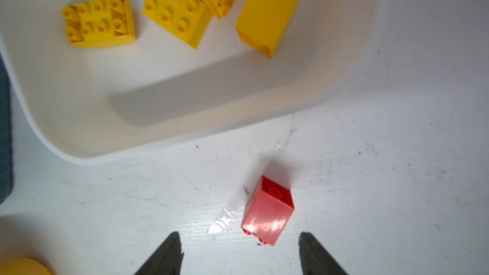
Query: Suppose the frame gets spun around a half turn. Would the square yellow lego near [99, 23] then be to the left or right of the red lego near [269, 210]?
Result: right
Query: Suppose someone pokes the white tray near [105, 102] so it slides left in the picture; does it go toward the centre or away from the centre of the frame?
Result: away from the centre
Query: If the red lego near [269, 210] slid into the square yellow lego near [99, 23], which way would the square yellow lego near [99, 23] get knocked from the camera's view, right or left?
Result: left
